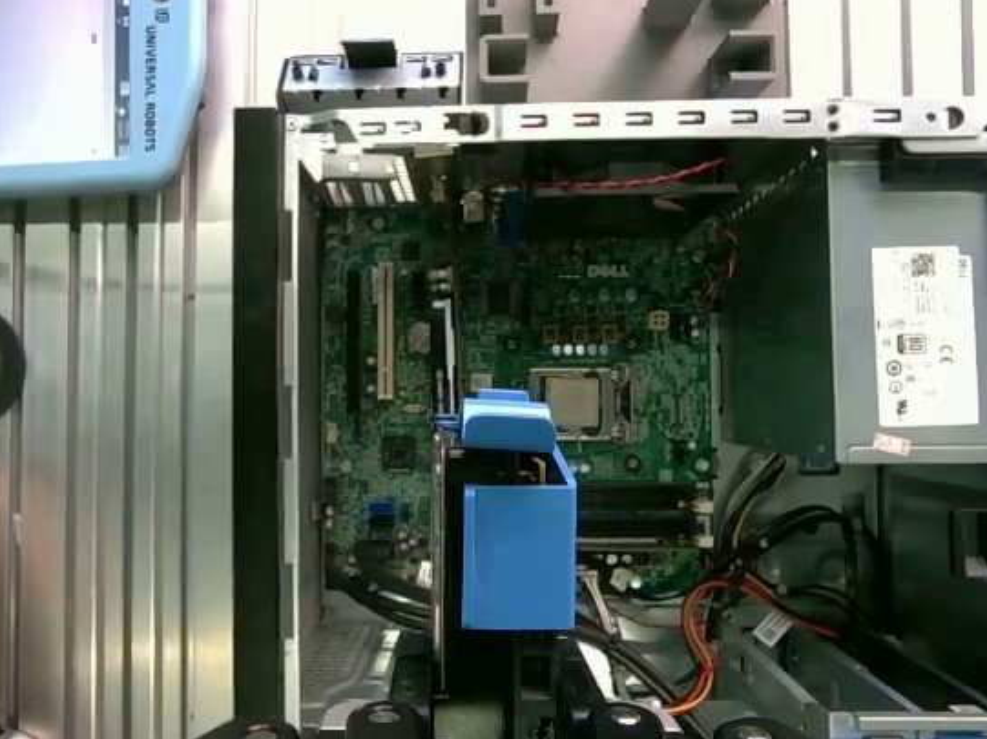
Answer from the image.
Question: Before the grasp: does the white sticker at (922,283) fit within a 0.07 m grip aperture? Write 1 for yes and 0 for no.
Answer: 1

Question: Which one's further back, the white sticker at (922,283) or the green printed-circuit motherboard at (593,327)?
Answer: Farther: the green printed-circuit motherboard

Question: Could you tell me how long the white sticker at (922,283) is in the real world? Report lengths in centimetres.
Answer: Probably 7.7 cm.

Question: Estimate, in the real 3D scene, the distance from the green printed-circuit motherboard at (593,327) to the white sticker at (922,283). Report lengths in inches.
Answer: It's about 7.3 in.

